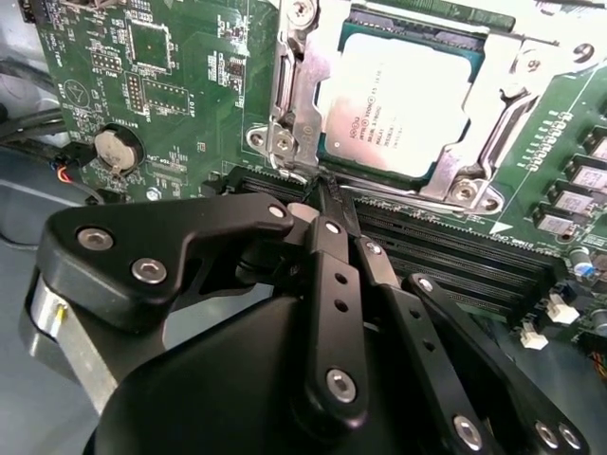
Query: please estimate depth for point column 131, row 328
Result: approximately 0.072 metres
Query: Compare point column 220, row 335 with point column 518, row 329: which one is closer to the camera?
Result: point column 220, row 335
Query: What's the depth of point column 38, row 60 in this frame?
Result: approximately 0.179 metres
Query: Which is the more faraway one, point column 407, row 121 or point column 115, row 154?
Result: point column 115, row 154
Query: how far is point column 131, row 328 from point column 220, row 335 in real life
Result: approximately 0.017 metres
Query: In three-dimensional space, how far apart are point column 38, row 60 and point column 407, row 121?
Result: approximately 0.176 metres
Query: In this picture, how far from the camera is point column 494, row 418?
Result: approximately 0.089 metres
